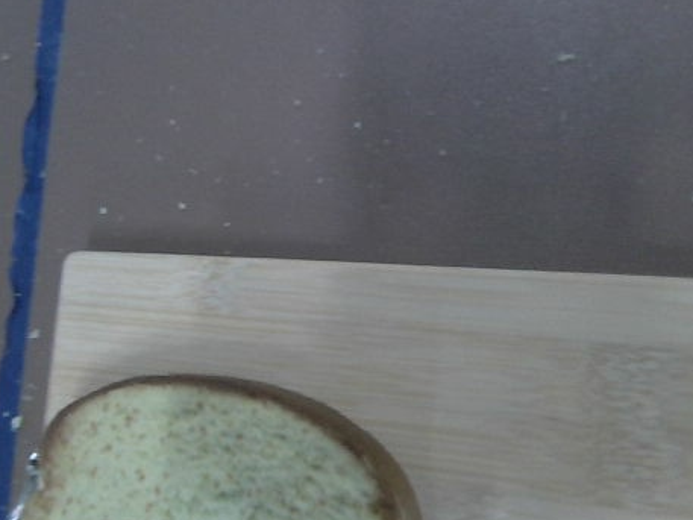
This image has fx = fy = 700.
How far does the camera sit from the surface at (654, 131)? [millimetres] Answer: 193 mm
In the actual world, the surface at (155, 519) is how far from the surface at (654, 131)? [millimetres] Answer: 163 mm
Range to the surface at (297, 400)? [millimetres] Answer: 166 mm
